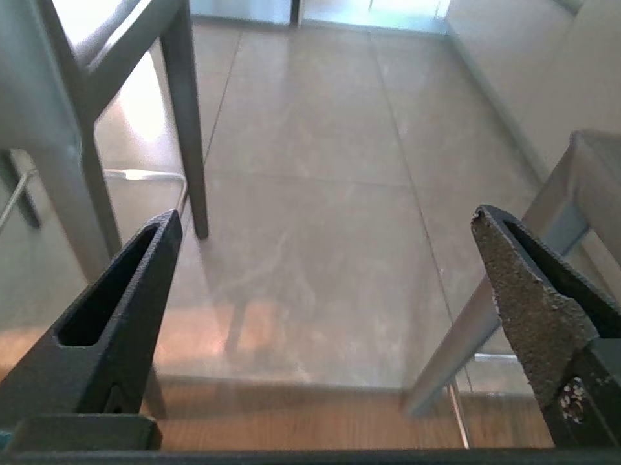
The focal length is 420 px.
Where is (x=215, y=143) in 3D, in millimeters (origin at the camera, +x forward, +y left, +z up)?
(1221, 283, 262)

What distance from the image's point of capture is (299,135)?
1.293 m

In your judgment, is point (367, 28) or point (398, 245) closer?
point (398, 245)

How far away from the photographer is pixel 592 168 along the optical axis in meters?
0.329

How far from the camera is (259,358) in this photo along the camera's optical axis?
0.765 m

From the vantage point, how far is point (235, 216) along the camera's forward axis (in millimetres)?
1016

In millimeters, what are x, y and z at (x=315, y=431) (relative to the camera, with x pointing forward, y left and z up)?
(686, -8, -330)

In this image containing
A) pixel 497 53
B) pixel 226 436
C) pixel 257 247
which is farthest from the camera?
pixel 497 53

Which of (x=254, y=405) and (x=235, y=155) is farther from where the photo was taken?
(x=235, y=155)

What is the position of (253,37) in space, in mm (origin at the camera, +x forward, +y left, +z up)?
(1775, 247, 837)

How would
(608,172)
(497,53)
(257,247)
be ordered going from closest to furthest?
(608,172)
(257,247)
(497,53)

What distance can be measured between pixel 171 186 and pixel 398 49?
1274mm

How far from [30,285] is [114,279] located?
88.5 centimetres

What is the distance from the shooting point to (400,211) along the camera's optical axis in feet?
3.596

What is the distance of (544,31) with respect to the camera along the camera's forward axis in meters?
1.197

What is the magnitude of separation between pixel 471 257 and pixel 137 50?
2.819 feet

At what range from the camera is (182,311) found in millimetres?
814

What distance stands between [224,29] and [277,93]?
1.934ft

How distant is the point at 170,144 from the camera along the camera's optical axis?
3.923 ft

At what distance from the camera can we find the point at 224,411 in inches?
27.19

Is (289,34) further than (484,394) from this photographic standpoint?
Yes

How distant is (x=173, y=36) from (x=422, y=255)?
2.287 ft

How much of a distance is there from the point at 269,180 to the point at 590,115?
798 mm
